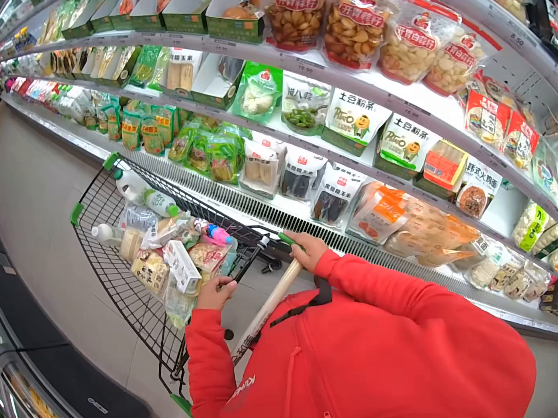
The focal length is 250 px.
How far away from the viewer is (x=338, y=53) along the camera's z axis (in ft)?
1.310

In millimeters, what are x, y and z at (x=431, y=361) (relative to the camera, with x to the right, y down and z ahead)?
(141, 148, 168)

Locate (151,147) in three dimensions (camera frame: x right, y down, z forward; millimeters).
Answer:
(-616, -292, 1041)

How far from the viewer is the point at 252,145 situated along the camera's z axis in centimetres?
89.5

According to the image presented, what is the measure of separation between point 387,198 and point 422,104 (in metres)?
0.461

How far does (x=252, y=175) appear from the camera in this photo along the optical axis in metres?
1.023

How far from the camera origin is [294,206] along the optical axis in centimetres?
102.8

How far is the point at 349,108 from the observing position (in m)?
0.632

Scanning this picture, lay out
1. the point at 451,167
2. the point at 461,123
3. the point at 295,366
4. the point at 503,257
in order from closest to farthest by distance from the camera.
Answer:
1. the point at 295,366
2. the point at 461,123
3. the point at 451,167
4. the point at 503,257

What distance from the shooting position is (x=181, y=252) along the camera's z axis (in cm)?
82.6

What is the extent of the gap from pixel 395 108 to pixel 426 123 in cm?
7.5

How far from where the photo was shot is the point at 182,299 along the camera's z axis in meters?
0.818

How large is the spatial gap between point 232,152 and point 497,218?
3.563ft

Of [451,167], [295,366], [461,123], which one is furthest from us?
[451,167]

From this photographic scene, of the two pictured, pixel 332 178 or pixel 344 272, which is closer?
pixel 344 272

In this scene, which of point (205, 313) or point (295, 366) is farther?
point (205, 313)

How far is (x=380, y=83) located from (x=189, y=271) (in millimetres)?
767

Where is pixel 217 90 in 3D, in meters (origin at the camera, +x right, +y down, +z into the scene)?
(-0.222, -0.409, 0.769)

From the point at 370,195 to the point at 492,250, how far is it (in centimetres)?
66.3

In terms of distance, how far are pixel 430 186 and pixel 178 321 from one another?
961 mm

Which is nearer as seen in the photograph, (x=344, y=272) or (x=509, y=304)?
(x=344, y=272)

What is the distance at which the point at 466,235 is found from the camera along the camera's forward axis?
0.802 metres

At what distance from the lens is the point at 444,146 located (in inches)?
22.96
